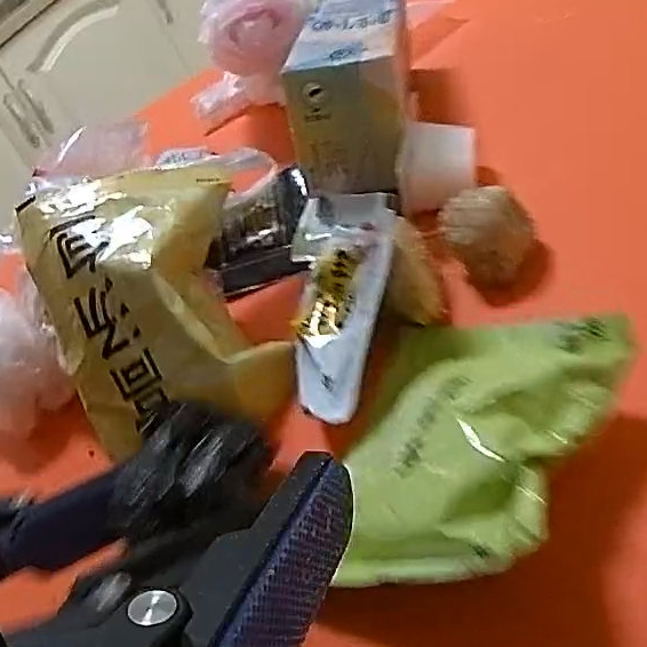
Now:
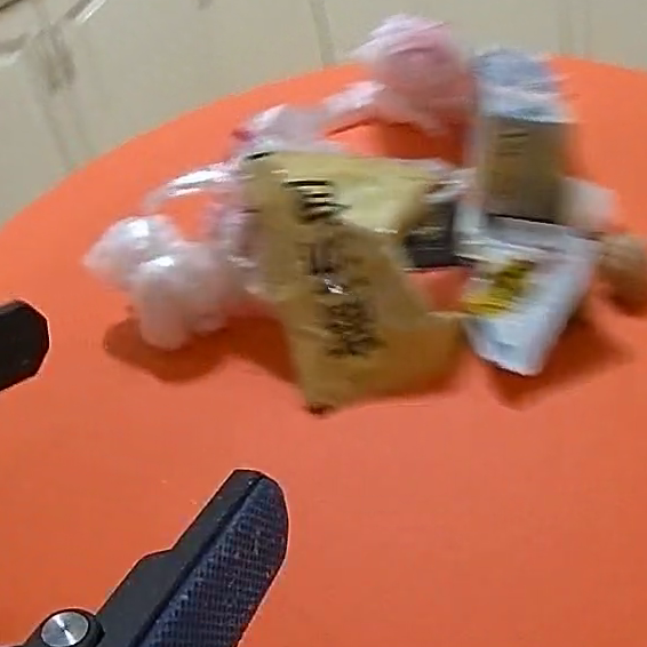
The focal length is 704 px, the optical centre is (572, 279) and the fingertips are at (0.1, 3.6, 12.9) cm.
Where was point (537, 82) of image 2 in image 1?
[359, 17]
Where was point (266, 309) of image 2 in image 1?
[72, 382]
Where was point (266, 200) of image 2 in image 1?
[38, 255]
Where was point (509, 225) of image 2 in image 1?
[339, 206]
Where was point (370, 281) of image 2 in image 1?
[144, 331]
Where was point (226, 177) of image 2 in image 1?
[13, 236]
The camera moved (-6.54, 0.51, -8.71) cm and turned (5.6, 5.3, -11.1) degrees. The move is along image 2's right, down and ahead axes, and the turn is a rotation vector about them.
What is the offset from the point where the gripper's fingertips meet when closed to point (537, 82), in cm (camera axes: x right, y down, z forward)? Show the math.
Match in image 1: (359, 17)
Lens distortion: significant, but it mostly cancels in the depth
With the camera's turn undone = (359, 17) rotated by (-5.6, -5.3, 11.1) degrees = (343, 44)
Disparity in x = 343 - 537 = -194 px
Pixels from centre = 343 - 572 = -229 px
Depth = (focal length * move right - pixels from centre * move ahead) / disparity = (704 * (-6.54) - (-229) * (-8.71)) / (-194) = (-4604.16 - 1994.59) / (-194) = -6598.75 / (-194) = 34.0 cm
Right of the camera ≈ -1.7 cm
Down from the camera ≈ -9.7 cm
From the fingertips = (right, down, depth) - fingertips = (-1.7, -9.7, 34.0) - (0.1, 3.6, 12.9) = (-1.8, -13.3, 21.1) cm
Would the fingertips close on that exact spot? no
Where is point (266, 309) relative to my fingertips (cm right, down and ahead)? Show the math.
Match in image 1: (72, 382)
Lens distortion: too large to triangulate
Estimated depth ≈ 28.4 cm
Right of the camera ≈ -13.2 cm
Down from the camera ≈ 1.3 cm
From the fingertips = (right, down, depth) - fingertips = (-13.2, 1.3, 28.4) - (0.1, 3.6, 12.9) = (-13.3, -2.3, 15.5) cm
Would the fingertips close on that exact spot? no
